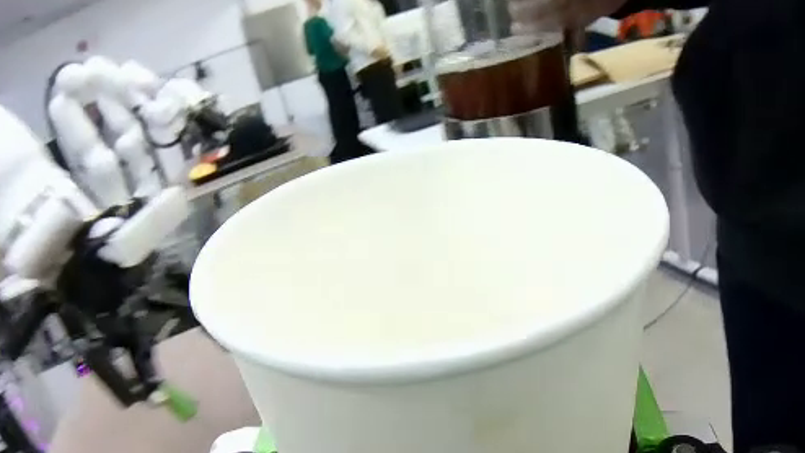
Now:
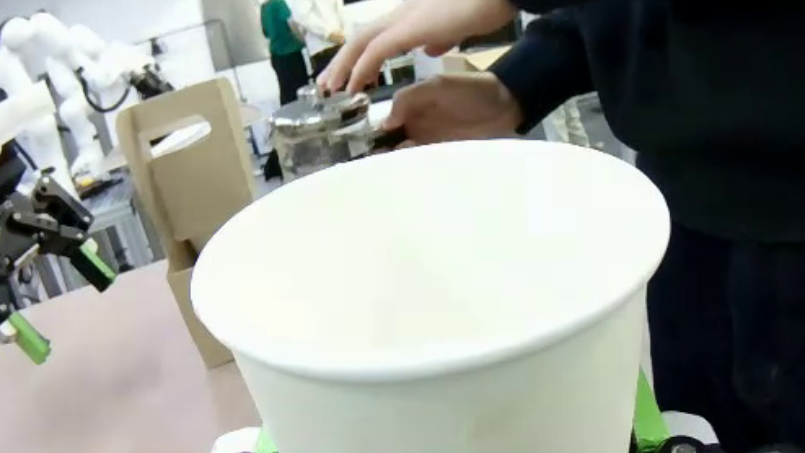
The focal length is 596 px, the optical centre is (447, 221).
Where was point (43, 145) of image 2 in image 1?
[106, 182]
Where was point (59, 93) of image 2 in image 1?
[114, 129]
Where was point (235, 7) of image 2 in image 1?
[276, 26]
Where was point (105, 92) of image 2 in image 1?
[164, 128]
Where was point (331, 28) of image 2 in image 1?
[374, 44]
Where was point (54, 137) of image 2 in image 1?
[116, 173]
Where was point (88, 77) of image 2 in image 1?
[146, 114]
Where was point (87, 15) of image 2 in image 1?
[129, 43]
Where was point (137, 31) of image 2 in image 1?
[180, 57]
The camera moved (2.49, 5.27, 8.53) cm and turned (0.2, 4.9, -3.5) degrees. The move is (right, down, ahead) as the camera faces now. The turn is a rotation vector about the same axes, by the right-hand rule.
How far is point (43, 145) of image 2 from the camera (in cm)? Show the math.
In image 1: (106, 182)
Lens distortion: too large to triangulate
Estimated depth ≈ 172.4 cm
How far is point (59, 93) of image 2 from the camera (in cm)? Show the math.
In image 1: (114, 129)
Lens distortion: too large to triangulate
Estimated depth ≈ 225.5 cm
